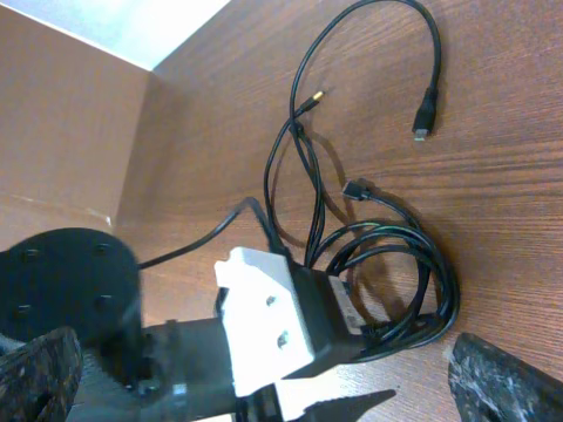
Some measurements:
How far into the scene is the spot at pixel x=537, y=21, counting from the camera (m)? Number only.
0.274
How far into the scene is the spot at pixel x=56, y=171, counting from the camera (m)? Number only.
0.857
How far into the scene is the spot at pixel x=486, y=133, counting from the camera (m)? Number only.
0.284
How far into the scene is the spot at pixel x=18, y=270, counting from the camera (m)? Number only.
0.145
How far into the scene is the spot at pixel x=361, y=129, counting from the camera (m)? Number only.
0.380
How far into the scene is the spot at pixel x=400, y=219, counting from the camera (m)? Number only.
0.322
